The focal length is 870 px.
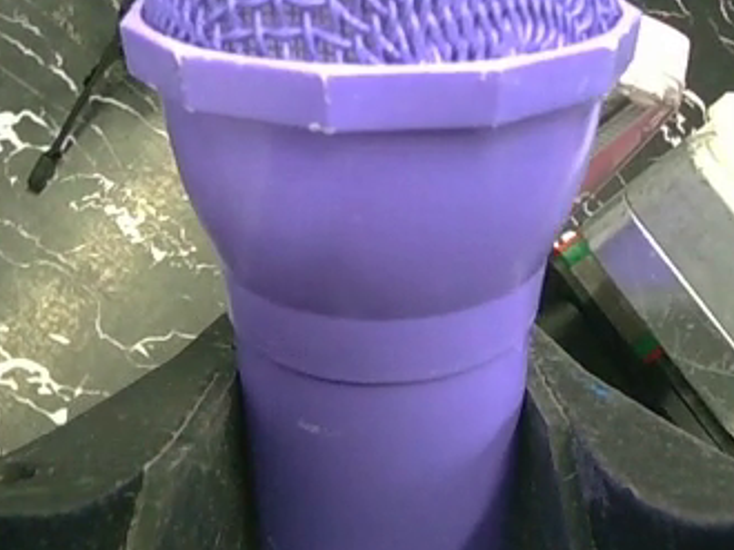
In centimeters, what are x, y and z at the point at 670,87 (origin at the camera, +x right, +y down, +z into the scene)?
(13.2, -8.1, 36.9)

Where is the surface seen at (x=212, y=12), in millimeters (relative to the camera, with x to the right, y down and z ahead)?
(-13, -22, 73)

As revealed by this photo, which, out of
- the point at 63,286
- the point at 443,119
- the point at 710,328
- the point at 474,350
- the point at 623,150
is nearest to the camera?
the point at 443,119

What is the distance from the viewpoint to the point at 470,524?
10.8 centimetres

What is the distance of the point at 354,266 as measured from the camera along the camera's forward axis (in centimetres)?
8.0

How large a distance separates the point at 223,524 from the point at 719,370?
113 mm

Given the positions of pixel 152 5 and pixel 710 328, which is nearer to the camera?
pixel 152 5

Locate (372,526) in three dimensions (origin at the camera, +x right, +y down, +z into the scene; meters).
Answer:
(0.001, 0.029, 0.104)

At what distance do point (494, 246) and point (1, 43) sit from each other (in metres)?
0.464

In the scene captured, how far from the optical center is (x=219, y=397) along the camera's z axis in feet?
0.324

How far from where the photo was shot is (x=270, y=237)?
0.081 m

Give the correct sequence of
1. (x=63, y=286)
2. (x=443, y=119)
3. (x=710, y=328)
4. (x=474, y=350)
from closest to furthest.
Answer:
(x=443, y=119) < (x=474, y=350) < (x=710, y=328) < (x=63, y=286)

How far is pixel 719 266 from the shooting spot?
0.527ft

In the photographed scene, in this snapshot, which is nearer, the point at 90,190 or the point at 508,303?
the point at 508,303

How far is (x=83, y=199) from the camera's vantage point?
1.565 feet

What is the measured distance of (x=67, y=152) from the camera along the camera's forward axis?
1.566 feet

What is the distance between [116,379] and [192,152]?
1.345 ft

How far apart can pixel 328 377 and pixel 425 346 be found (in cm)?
1.1

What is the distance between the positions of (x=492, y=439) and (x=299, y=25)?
0.054 m

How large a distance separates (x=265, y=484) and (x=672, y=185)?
9.7cm

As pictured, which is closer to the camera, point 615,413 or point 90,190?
point 615,413

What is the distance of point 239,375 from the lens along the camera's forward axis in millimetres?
106

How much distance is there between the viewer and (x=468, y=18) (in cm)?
7.1
